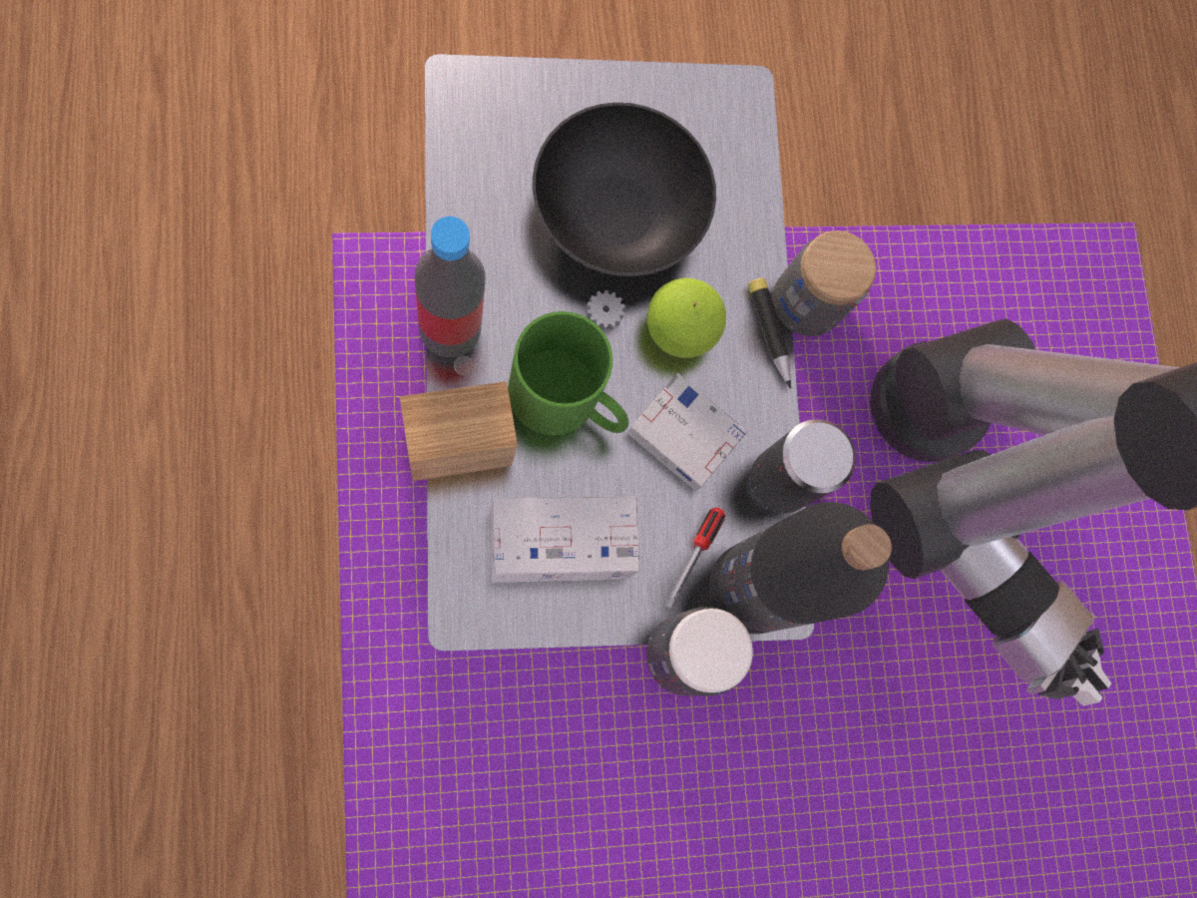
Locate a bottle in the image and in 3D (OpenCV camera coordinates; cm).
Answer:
(803,570), at (15.0, 8.9, 84.1)

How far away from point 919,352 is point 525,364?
36.7cm

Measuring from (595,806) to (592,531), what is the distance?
25.1 cm

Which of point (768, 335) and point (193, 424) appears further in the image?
point (193, 424)

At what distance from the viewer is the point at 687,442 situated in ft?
3.570

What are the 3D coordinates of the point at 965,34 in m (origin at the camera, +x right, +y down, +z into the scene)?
(0.739, -0.835, 2.311)

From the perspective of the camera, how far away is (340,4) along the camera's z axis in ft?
7.058

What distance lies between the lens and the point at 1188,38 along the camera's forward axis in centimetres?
237.8

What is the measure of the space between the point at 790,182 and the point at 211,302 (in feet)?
3.574

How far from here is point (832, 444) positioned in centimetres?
100.4

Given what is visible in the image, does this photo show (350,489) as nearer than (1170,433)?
No

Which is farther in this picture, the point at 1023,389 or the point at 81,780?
the point at 81,780

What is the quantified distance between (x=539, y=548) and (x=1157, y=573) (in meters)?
0.631

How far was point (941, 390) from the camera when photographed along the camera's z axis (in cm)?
101.4

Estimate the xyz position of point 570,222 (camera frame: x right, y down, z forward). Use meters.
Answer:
(-0.028, -0.226, 1.140)

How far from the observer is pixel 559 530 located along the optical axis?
1.008m

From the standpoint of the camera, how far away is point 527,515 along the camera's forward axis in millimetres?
1007

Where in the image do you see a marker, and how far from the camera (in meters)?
(770,326), 1.133 meters

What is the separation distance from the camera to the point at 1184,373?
0.744 metres
